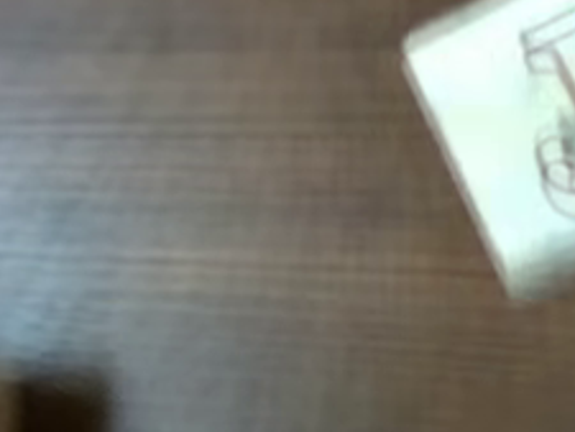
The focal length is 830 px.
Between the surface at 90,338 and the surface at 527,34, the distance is 8.3 cm.
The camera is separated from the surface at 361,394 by 12.4 cm.
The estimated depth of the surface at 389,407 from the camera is 12.2 cm.
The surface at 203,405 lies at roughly 13.0 cm from the camera.
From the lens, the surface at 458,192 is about 12.3 cm away.
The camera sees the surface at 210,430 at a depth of 12.9 cm.
